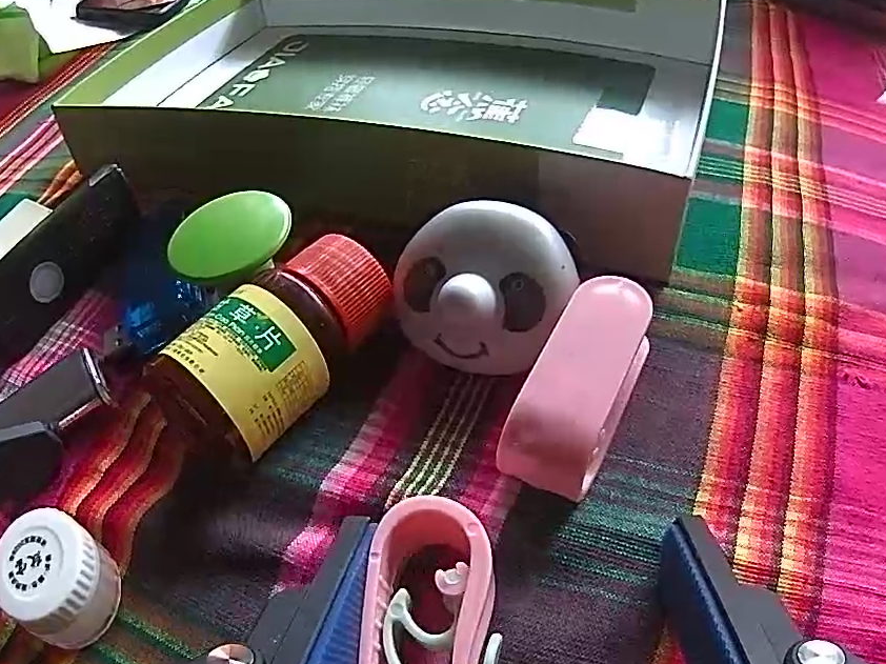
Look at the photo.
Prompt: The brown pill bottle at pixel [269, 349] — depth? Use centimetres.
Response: That's 12.5 cm.

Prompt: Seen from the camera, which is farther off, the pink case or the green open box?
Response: The green open box is more distant.

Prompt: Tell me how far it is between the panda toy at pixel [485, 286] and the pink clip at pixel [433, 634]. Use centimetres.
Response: Somewhere around 7.4 cm.

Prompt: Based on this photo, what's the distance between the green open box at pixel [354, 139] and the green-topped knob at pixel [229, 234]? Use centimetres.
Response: Somewhere around 4.5 cm.

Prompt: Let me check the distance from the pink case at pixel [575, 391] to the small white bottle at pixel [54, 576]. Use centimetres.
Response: I get 11.4 cm.

